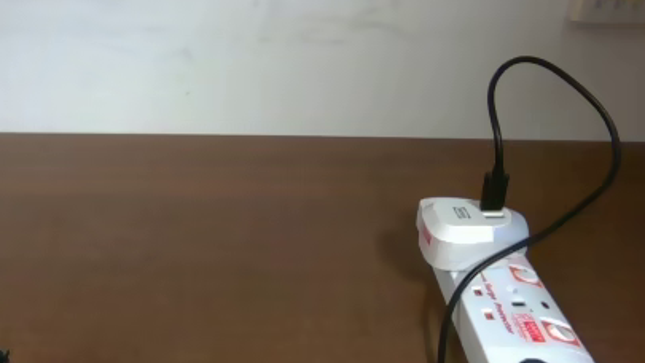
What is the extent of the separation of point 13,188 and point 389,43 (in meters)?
0.43

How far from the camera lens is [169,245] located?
416 millimetres

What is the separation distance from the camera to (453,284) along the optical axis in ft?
1.20

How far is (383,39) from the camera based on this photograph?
59.1 cm

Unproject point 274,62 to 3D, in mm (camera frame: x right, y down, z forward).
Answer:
(-56, -135, 591)

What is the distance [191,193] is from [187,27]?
19.7 cm

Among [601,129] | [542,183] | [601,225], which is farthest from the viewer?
[601,129]

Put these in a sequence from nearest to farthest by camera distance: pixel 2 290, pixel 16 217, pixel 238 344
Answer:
1. pixel 238 344
2. pixel 2 290
3. pixel 16 217

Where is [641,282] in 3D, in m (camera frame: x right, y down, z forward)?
(0.241, 0.078, 0.419)

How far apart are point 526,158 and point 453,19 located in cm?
17.7

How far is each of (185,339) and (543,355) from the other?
215mm

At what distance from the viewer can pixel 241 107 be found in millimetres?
613

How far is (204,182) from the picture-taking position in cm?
51.5

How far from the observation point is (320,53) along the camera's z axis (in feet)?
1.94

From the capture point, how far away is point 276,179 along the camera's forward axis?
532 mm

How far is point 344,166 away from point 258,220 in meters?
0.15

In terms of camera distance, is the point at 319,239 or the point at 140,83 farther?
the point at 140,83

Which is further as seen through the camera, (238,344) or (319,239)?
(319,239)

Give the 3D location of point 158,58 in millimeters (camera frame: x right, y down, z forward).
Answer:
(-188, -141, 576)

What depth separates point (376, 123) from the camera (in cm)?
63.7

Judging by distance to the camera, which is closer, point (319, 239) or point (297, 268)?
point (297, 268)

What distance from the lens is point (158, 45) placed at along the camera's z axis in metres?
0.57

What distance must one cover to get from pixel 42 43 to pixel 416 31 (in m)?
0.42
